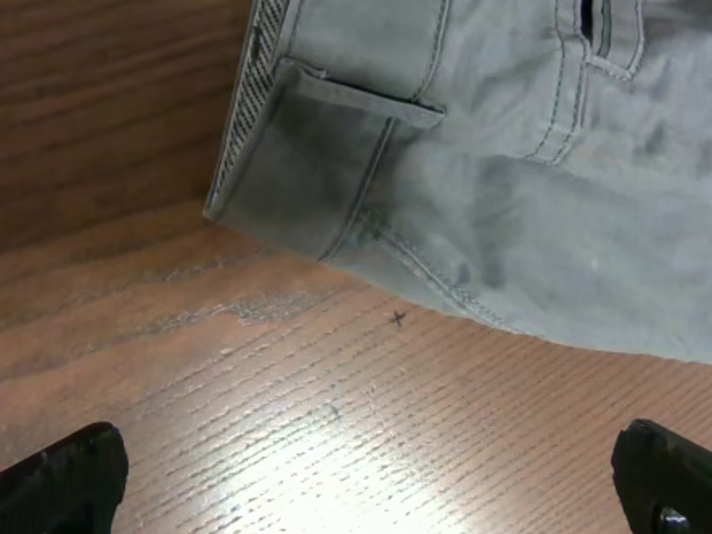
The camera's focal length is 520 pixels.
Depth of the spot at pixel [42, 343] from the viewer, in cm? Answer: 15.4
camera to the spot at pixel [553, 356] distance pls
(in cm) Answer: 20.2
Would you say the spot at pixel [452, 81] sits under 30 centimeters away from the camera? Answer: Yes
